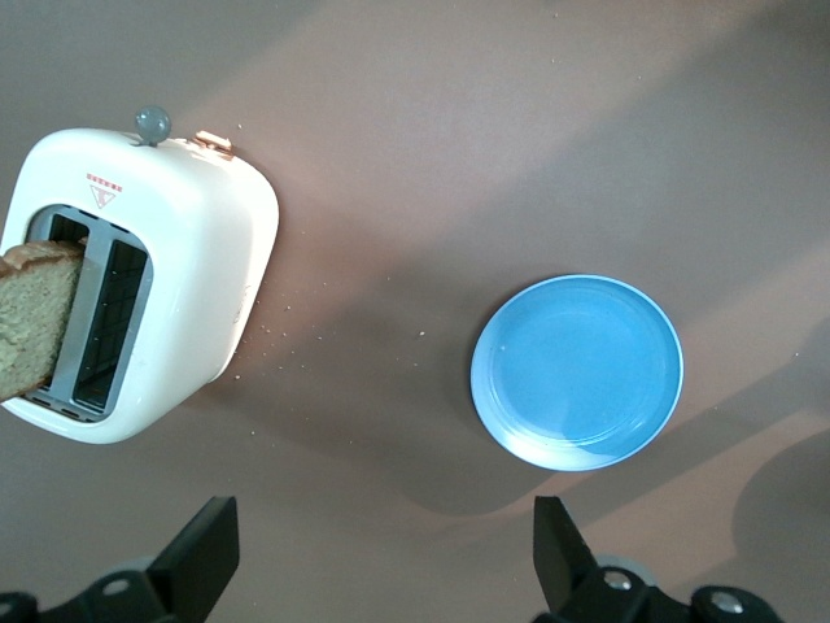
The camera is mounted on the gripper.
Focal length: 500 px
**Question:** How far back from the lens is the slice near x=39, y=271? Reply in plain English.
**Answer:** The slice near x=39, y=271 is at a depth of 314 mm.

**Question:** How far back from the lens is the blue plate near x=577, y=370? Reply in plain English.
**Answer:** The blue plate near x=577, y=370 is at a depth of 498 mm.

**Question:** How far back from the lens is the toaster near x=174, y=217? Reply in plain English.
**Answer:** The toaster near x=174, y=217 is at a depth of 322 mm.

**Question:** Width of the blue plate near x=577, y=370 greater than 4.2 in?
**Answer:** Yep.

